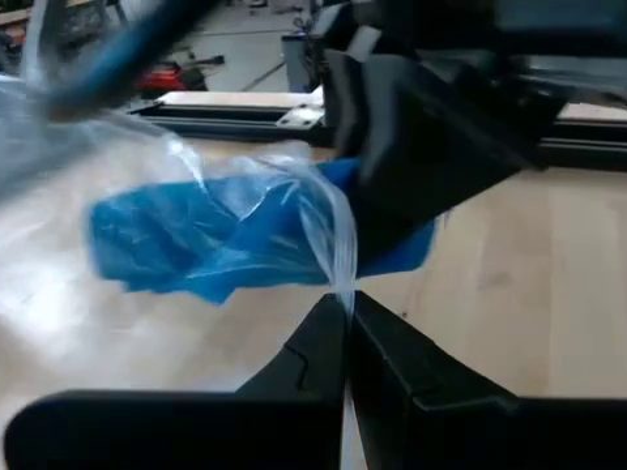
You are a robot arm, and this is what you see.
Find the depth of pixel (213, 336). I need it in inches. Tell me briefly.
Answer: Depth: 11 in.
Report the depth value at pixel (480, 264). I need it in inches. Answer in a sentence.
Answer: It's roughly 13 in from the lens.
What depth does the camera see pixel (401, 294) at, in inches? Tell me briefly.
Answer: 12 in, roughly.
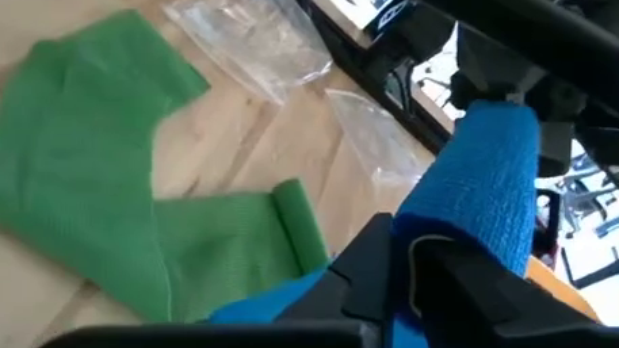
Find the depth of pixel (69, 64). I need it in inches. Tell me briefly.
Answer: Depth: 14 in.
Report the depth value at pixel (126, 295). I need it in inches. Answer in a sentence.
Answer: It's roughly 11 in from the lens.
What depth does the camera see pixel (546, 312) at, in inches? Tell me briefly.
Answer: 2 in, roughly.
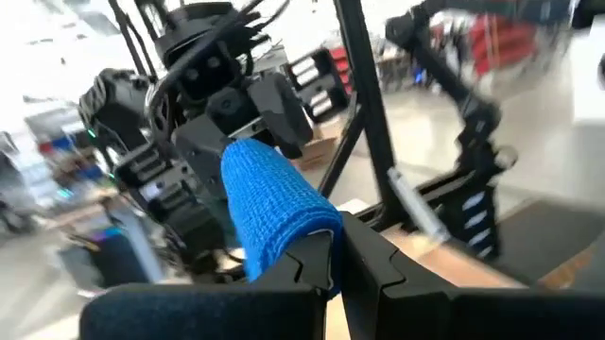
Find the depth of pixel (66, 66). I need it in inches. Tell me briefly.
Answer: Depth: 137 in.
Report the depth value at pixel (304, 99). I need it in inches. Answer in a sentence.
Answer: It's roughly 10 in from the lens.
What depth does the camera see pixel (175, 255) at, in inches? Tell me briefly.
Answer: 19 in, roughly.
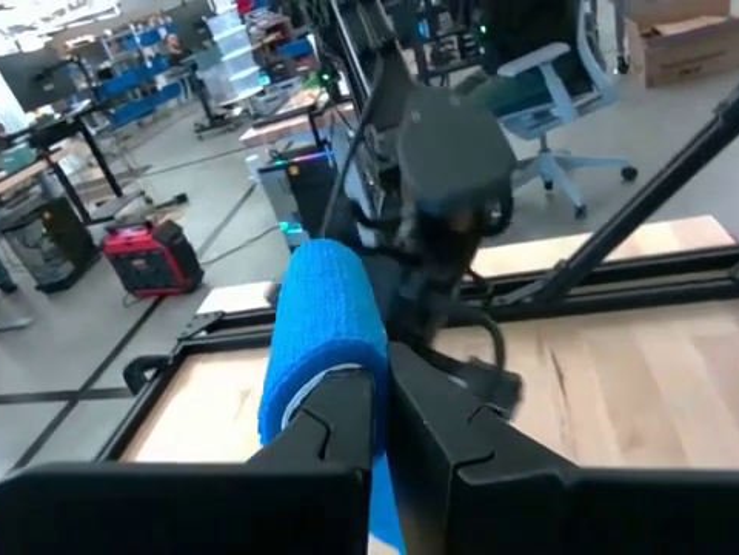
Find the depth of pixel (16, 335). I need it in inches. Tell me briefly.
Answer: Depth: 119 in.
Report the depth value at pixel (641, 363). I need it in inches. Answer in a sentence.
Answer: It's roughly 20 in from the lens.
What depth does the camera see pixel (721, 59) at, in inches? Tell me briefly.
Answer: 129 in, roughly.
